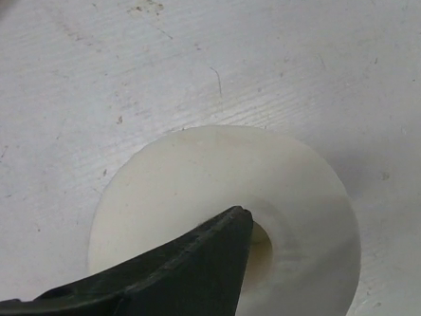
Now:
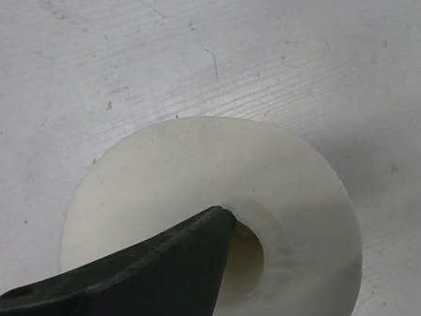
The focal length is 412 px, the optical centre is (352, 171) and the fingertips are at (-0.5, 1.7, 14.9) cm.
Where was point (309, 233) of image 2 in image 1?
[313, 229]
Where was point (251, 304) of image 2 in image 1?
[261, 294]
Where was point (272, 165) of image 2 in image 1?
[279, 168]
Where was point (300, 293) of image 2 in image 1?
[303, 283]
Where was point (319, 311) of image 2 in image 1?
[321, 300]
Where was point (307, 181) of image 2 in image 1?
[311, 182]
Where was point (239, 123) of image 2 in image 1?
[250, 131]
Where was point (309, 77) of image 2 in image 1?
[306, 92]
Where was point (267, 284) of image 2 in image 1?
[276, 275]
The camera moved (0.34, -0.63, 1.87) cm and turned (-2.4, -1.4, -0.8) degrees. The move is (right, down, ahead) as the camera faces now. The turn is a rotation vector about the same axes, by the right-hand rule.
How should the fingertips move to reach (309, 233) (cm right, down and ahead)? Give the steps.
Match in image 1: (313, 229)
Lens distortion: small
With the camera's turn undone = (313, 229) rotated by (2.4, 1.4, 0.8) degrees = (323, 211)
Disparity in y = 211 - 233 = -22 px
Pixels from centre = 211 - 171 = 40 px
Depth = (focal length * move down - pixels from centre * move ahead) / disparity = (412 * (-0.63) - 40 * 1.87) / (-22) = (-259.56 - 74.8) / (-22) = -334.36 / (-22) = 15.2 cm
Right of the camera = (x - centre x) * depth / focal length = (309 - 352) * 15.2 / 412 = -1.6 cm
Down from the camera = (y - centre y) * depth / focal length = (233 - 171) * 15.2 / 412 = 2.3 cm
Offset = (right, down, depth) - fingertips = (-1.6, 2.3, 15.2) - (-0.5, 1.7, 14.9) = (-1.1, 0.6, 0.3) cm
Is that point where the fingertips would close? yes
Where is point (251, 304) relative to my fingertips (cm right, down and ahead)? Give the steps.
Match in image 1: (261, 294)
Lens distortion: small
With the camera's turn undone = (261, 294) rotated by (2.4, 1.4, 0.8) degrees = (271, 274)
Disparity in y = 274 - 304 = -30 px
Pixels from centre = 274 - 171 = 103 px
Depth = (focal length * move down - pixels from centre * move ahead) / disparity = (412 * (-0.63) - 103 * 1.87) / (-30) = (-259.56 - 192.61) / (-30) = -452.17 / (-30) = 15.1 cm
Right of the camera = (x - centre x) * depth / focal length = (251 - 352) * 15.1 / 412 = -3.7 cm
Down from the camera = (y - centre y) * depth / focal length = (304 - 171) * 15.1 / 412 = 4.9 cm
Offset = (right, down, depth) - fingertips = (-3.7, 4.9, 15.1) - (-0.5, 1.7, 14.9) = (-3.2, 3.2, 0.2) cm
Is that point where the fingertips would close? no
